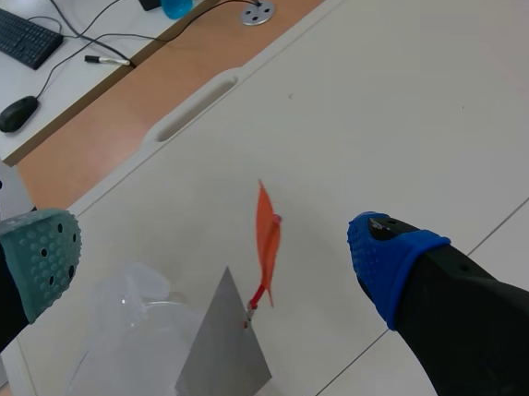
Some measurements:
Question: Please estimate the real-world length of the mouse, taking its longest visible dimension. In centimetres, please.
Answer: 10.2

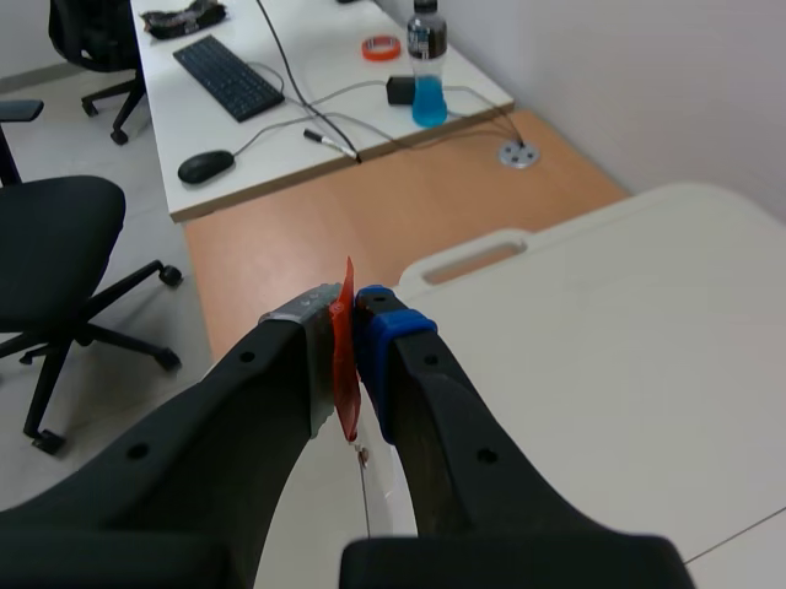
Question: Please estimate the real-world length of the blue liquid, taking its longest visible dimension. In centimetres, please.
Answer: 9.1

